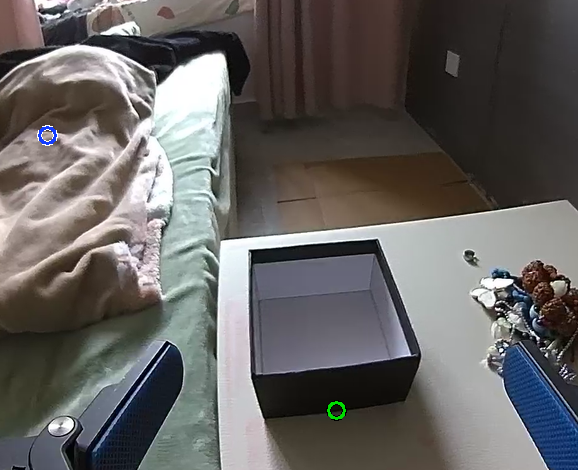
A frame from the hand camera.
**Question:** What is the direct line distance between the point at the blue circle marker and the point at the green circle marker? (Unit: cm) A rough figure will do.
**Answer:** 50

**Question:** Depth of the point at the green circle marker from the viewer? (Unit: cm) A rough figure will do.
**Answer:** 24

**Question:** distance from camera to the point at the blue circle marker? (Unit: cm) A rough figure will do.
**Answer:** 46

